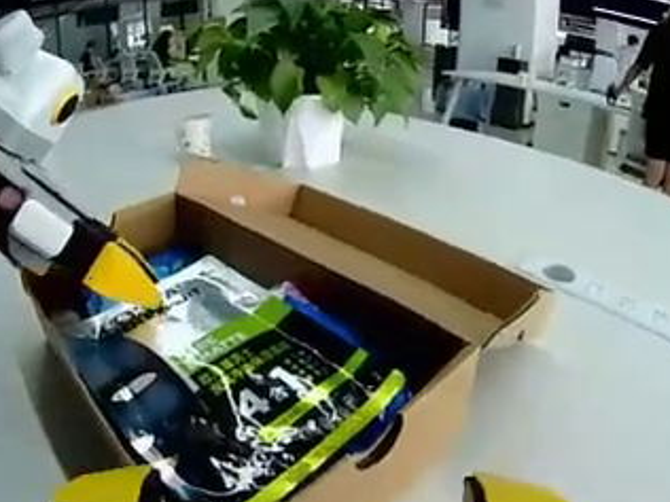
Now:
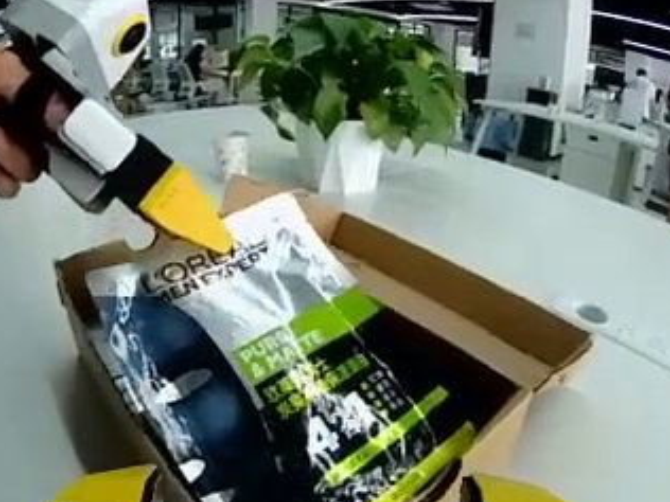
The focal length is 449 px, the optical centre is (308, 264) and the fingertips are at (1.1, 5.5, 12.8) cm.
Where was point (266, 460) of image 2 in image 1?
[204, 428]
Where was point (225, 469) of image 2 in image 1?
[171, 439]
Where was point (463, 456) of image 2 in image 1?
[403, 411]
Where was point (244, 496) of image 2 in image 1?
[186, 459]
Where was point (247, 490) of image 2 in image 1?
[188, 453]
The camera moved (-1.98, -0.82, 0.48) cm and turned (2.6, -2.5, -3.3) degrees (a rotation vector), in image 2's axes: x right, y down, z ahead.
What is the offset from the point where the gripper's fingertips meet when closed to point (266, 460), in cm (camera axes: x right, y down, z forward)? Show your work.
In image 1: (204, 428)
Lens distortion: noticeable, but triangulation still works here
Corrected for the turn = (204, 428) rotated by (-2.6, 2.5, 3.3) degrees = (213, 444)
Parallax in x = 213 - 266 = -53 px
Pixels from centre = 213 - 308 = -95 px
Depth = (focal length * move right - pixels from centre * move ahead) / parallax = (449 * (-1.98) - (-95) * 0.48) / (-53) = (-889.02 - (-45.6)) / (-53) = -843.42 / (-53) = 15.9 cm
Right of the camera ~ -1.6 cm
Down from the camera ~ 7.5 cm
Offset = (right, down, depth) - fingertips = (-1.6, 7.5, 15.9) - (1.1, 5.5, 12.8) = (-2.7, 2.0, 3.1) cm
Between the fingers? no
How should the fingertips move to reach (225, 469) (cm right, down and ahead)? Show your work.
In image 1: (171, 439)
Lens distortion: too large to triangulate
Depth by eye ~ 16.5 cm
Right of the camera ~ -3.3 cm
Down from the camera ~ 8.2 cm
Offset = (right, down, depth) - fingertips = (-3.3, 8.2, 16.5) - (1.1, 5.5, 12.8) = (-4.4, 2.7, 3.7) cm
Between the fingers? no
